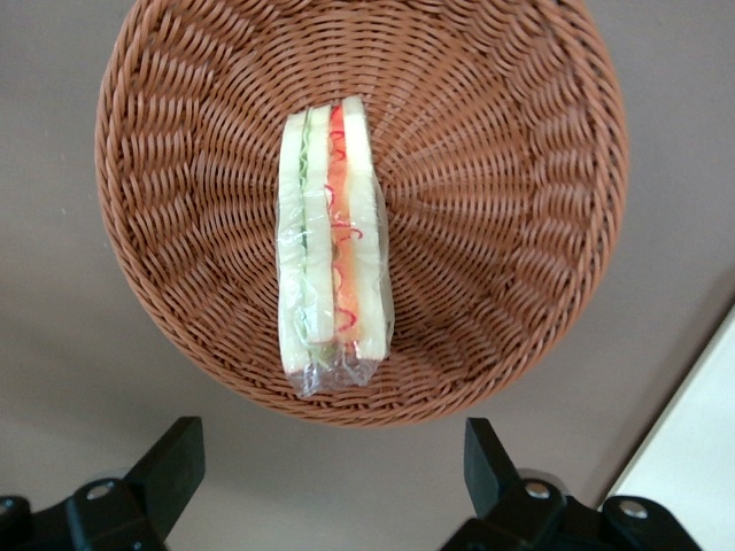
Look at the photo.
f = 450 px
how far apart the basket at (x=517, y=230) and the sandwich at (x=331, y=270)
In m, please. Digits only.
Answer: 0.137
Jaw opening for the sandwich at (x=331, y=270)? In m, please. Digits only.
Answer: 0.055
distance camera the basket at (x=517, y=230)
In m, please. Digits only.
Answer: 0.283
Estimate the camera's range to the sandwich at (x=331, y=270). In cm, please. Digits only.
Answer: 20.7
